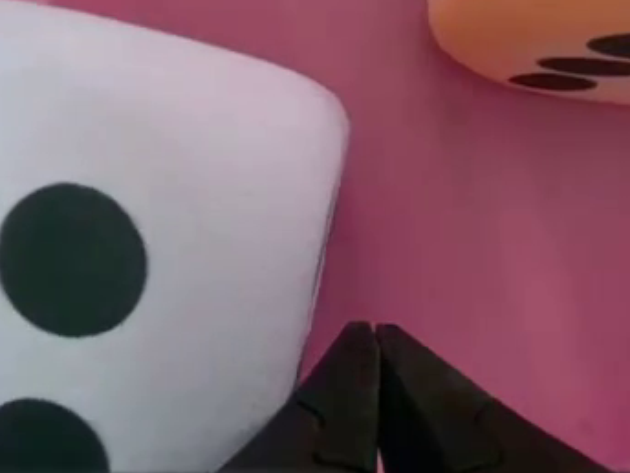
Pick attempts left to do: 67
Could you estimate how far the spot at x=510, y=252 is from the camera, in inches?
5.6

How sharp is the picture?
The picture is soft and slightly blurry, with little fine detail.

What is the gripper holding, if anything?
Nothing that can be seen

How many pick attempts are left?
67 pick attempts

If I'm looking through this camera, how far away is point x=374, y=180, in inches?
5.6

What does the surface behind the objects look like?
It is a plain, smooth pink surface.

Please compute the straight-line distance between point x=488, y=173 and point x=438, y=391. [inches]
3.0

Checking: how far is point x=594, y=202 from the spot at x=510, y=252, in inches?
0.9

